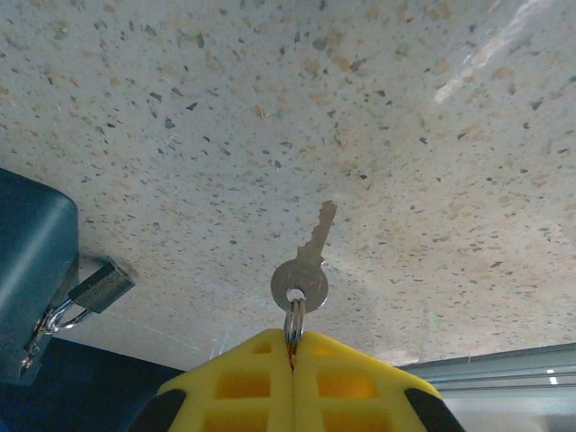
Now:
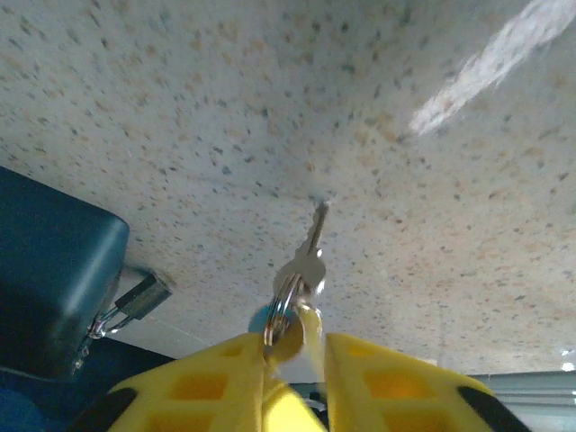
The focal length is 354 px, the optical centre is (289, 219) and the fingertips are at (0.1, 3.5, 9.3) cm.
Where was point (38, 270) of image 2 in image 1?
out of view
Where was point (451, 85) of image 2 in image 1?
out of view
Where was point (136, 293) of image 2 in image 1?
[91, 283]
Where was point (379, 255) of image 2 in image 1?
[346, 221]
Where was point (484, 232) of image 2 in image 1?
[455, 185]
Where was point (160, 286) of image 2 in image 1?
[120, 275]
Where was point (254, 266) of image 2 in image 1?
[216, 246]
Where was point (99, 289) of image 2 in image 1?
[44, 275]
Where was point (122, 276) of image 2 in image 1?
[80, 268]
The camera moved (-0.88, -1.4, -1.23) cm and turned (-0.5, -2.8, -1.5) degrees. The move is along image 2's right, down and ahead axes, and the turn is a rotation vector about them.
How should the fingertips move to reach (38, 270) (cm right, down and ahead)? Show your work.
In image 1: out of view, so can't triangulate
Estimated depth ~ 14.5 cm
Right of the camera = (x - centre x) * depth / focal length = (38 - 289) * 14.5 / 354 = -10.3 cm
Down from the camera = (y - centre y) * depth / focal length = (270 - 219) * 14.5 / 354 = 2.1 cm
Offset = (right, down, depth) - fingertips = (-10.3, 2.1, 14.5) - (0.1, 3.5, 9.3) = (-10.4, -1.4, 5.2) cm
Between the fingers? no
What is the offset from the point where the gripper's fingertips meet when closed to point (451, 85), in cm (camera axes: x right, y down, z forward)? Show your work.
In image 1: out of view, so can't triangulate
Estimated depth ~ 7.4 cm
Right of the camera = (x - centre x) * depth / focal length = (451 - 289) * 7.4 / 354 = 3.4 cm
Down from the camera = (y - centre y) * depth / focal length = (85 - 219) * 7.4 / 354 = -2.8 cm
Offset = (right, down, depth) - fingertips = (3.4, -2.8, 7.4) - (0.1, 3.5, 9.3) = (3.3, -6.3, -1.9) cm
Between the fingers? no
